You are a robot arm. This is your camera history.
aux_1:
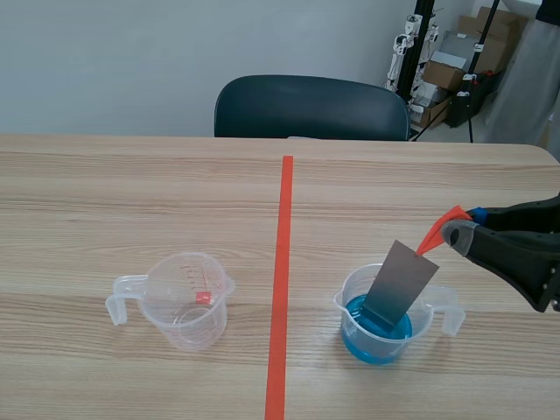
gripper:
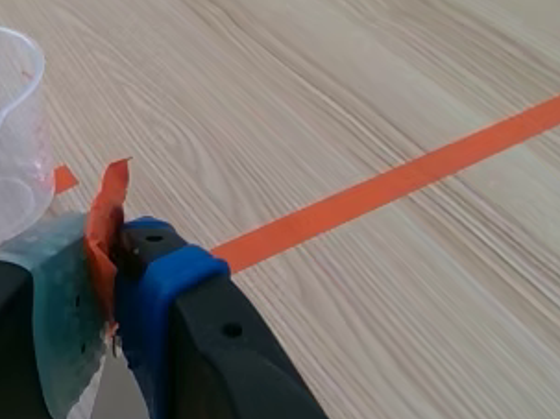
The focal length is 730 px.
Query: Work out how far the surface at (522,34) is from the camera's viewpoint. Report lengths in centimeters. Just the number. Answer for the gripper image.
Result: 51.7
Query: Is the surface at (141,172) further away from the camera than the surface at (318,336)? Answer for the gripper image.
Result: Yes.
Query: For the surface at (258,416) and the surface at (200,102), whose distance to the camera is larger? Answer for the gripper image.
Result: surface at (200,102)
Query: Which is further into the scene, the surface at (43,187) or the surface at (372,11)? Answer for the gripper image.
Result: surface at (372,11)
